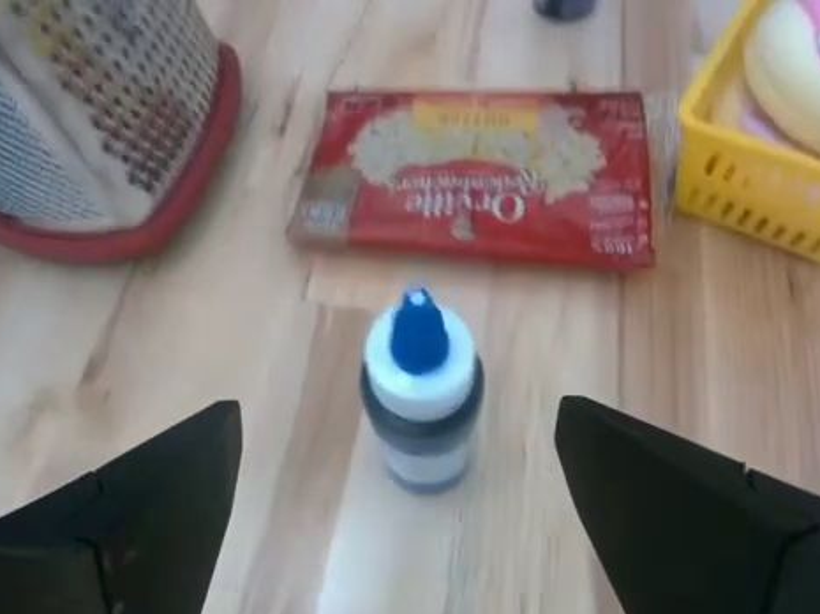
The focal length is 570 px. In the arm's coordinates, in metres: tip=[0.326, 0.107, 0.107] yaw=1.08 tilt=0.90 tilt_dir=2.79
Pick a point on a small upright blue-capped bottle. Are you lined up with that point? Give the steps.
Small upright blue-capped bottle: at (417, 397)
Going straight down, the gripper lands at: (439, 537)
Gap right in the picture: about 0.000 m
Gap up in the picture: about 0.016 m
Picture right, in the arm's axes = (cos(yaw), sin(yaw)) = (cos(1.08), sin(1.08)) = (0.471, 0.882)
Picture up, in the arm's axes = (-sin(yaw), cos(yaw)) = (-0.882, 0.471)
Move = gap right * picture right + gap up * picture up = 0.000 * (0.471, 0.882) + 0.016 * (-0.882, 0.471) = (-0.014, 0.008) m
Target = tip + move = (0.326, 0.107) + (-0.014, 0.008) = (0.312, 0.115) m
Length of the move = sqrt((-0.014)^2 + 0.008^2) = 0.016 m
Lined up (within 0.02 m)? 0.016 < 0.02, so yes
